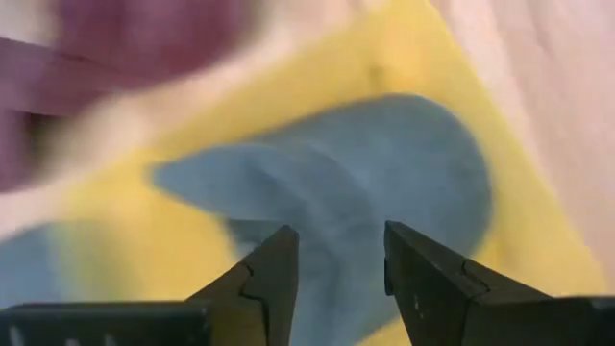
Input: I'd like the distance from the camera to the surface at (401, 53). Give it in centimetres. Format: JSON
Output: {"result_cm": 23.4}
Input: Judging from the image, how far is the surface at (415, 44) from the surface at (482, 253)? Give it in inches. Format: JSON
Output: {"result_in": 6.2}
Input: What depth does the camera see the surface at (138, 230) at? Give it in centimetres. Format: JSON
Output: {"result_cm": 25.5}
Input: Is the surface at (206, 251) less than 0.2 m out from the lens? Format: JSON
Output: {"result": false}
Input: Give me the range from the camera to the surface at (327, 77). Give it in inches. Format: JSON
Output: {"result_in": 9.5}
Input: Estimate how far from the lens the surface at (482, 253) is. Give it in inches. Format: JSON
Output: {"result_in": 8.4}
